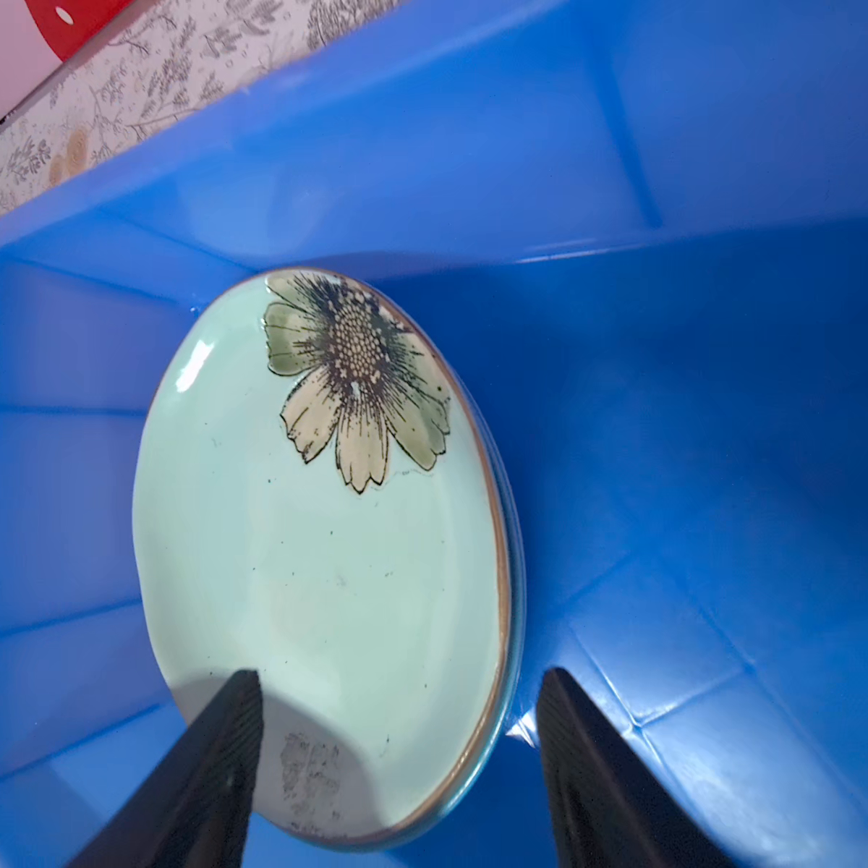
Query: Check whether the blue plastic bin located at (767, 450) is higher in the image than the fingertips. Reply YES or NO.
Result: YES
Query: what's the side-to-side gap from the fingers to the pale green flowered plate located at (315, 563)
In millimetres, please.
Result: left 31 mm
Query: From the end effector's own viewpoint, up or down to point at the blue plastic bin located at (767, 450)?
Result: up
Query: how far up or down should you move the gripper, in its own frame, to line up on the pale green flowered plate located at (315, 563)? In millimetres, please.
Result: down 43 mm
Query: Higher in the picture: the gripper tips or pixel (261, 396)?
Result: pixel (261, 396)
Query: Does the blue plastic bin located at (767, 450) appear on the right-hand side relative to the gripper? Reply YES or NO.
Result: YES
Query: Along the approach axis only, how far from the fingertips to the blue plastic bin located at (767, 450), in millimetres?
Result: 47 mm
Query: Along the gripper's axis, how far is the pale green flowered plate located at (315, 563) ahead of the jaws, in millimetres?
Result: 85 mm
